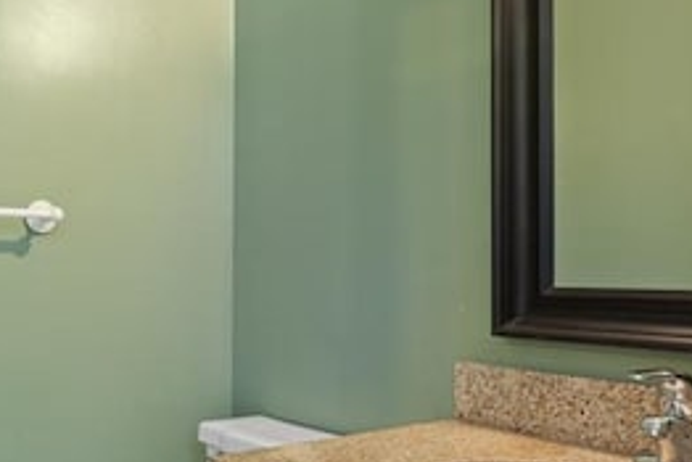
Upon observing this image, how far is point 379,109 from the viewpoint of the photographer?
4.90 ft

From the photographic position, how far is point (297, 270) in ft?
5.40

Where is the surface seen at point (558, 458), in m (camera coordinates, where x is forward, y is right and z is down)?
(1.12, 0.27, 0.31)

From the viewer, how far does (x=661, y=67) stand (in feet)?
3.91

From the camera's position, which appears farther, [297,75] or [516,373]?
[297,75]

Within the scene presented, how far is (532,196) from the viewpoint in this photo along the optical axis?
127 centimetres

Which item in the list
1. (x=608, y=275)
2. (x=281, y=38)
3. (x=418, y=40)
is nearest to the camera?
(x=608, y=275)

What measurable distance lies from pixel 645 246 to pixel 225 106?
976 millimetres

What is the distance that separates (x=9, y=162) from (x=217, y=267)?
1.86ft

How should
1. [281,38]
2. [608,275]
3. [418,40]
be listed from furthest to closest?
[281,38] > [418,40] > [608,275]

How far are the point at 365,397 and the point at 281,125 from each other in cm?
61

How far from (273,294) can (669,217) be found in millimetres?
810

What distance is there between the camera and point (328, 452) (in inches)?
41.2

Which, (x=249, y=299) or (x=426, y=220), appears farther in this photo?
(x=249, y=299)

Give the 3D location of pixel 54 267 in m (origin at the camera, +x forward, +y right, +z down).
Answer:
(1.48, -0.61, 0.08)

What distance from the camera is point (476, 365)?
1.33 metres

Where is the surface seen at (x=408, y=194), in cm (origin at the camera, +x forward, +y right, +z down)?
(144, 10, -7)

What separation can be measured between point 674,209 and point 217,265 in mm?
961

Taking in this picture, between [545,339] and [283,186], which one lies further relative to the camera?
[283,186]

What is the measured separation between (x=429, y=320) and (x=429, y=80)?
0.43 metres

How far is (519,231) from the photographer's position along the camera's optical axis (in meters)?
1.27

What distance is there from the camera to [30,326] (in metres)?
1.44

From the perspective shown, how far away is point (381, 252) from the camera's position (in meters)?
1.48
